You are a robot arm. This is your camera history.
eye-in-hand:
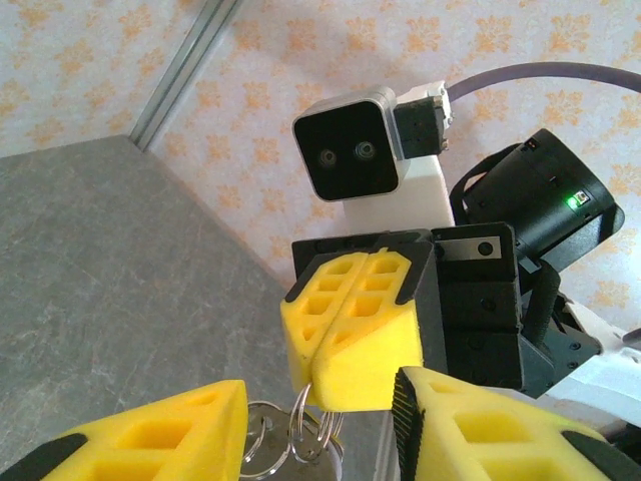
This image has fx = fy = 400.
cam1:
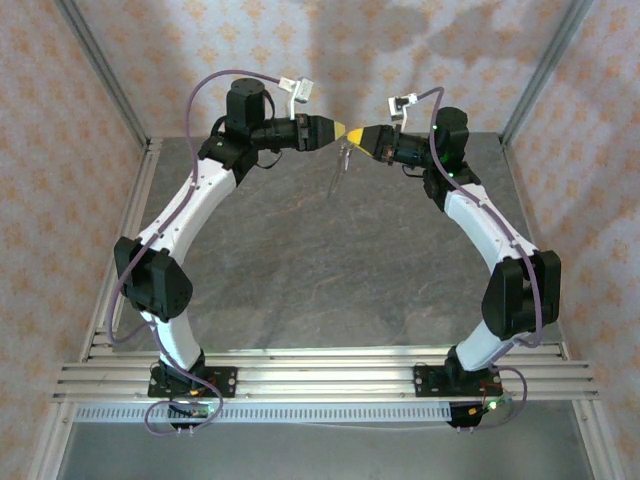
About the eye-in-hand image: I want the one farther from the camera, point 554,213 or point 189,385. point 189,385
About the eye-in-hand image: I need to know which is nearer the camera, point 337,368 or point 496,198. point 337,368
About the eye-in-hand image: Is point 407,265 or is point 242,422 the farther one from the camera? point 407,265
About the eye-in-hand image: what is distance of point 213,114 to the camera about 71.2cm
